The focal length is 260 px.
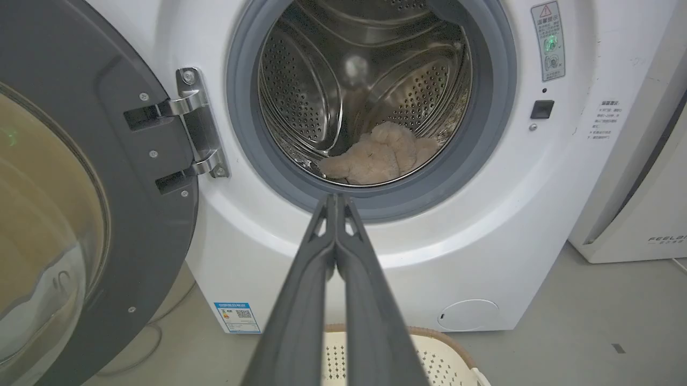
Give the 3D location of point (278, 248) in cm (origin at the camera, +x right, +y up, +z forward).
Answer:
(-9.8, -9.7, 41.5)

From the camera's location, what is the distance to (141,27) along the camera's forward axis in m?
0.254

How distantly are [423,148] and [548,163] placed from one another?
1.014 feet

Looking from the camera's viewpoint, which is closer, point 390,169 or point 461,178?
point 461,178

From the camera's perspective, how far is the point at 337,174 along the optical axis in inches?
23.66

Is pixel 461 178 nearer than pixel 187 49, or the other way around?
pixel 187 49

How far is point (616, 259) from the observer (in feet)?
2.117

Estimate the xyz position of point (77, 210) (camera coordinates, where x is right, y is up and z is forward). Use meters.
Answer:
(-0.236, -0.021, 0.225)

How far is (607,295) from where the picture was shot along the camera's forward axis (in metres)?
0.590

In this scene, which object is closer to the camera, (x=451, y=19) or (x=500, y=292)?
(x=451, y=19)

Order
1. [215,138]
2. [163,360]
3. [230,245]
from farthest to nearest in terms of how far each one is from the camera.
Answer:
[163,360] → [230,245] → [215,138]

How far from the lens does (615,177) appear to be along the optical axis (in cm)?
57.2

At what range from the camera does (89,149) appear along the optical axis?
0.764 ft

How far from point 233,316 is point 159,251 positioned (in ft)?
0.919

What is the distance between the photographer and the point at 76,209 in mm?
225

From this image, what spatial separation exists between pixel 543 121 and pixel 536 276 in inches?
10.77

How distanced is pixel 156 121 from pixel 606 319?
2.983ft

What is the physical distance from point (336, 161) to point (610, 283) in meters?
0.753

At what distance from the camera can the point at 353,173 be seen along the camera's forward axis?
23.69 inches

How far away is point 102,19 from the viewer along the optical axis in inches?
8.59

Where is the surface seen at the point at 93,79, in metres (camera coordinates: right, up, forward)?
(-0.215, 0.095, 0.218)

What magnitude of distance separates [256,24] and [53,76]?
0.590ft

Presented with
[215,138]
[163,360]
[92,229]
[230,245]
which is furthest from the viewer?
[163,360]
